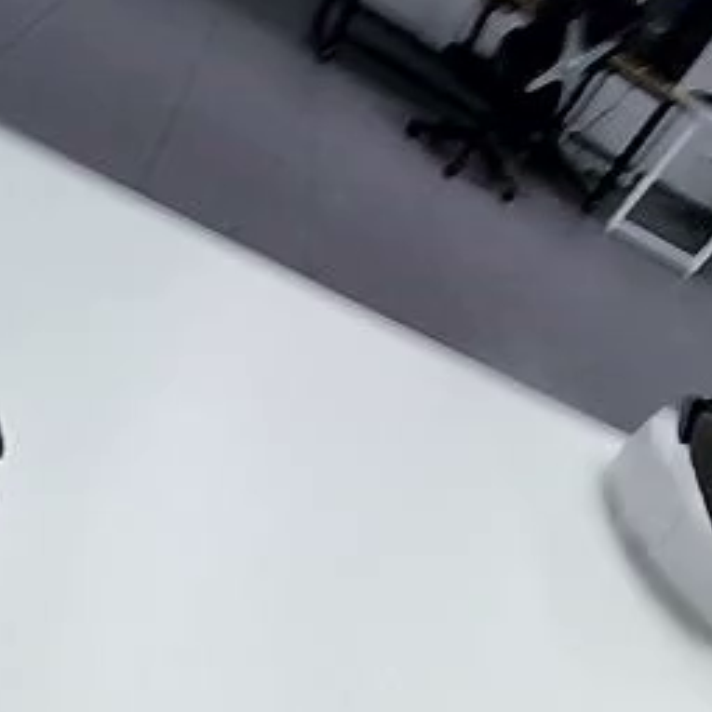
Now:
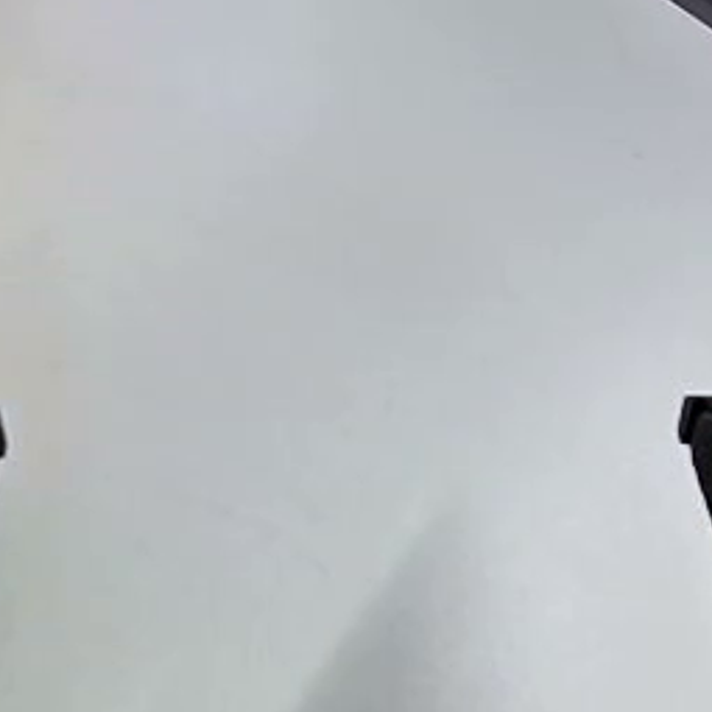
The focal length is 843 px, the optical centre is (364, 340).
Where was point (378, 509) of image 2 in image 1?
[69, 398]
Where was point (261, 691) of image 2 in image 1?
[25, 489]
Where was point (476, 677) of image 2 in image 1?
[135, 459]
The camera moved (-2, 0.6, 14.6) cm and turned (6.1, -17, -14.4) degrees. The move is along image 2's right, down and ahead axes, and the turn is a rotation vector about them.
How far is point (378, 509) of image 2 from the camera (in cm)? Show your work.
In image 1: (69, 398)
Lens distortion: small
With the camera's turn undone = (69, 398) rotated by (-6.1, 17, 14.4) degrees = (311, 441)
Disparity in y = 441 - 509 = -68 px
Pixels from centre = 441 - 340 = 101 px
Depth = (focal length * move down - pixels from centre * move ahead) / disparity = (843 * 0.6 - 101 * 14.6) / (-68) = (505.8 - 1474.6) / (-68) = -968.8 / (-68) = 14.2 cm
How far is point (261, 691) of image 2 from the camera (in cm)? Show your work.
In image 1: (25, 489)
Lens distortion: small
With the camera's turn undone = (25, 489) rotated by (-6.1, 17, 14.4) degrees = (251, 514)
Disparity in y = 514 - 691 = -177 px
Pixels from centre = 514 - 340 = 174 px
Depth = (focal length * move down - pixels from centre * move ahead) / disparity = (843 * 0.6 - 174 * 14.6) / (-177) = (505.8 - 2540.4) / (-177) = -2034.6 / (-177) = 11.5 cm
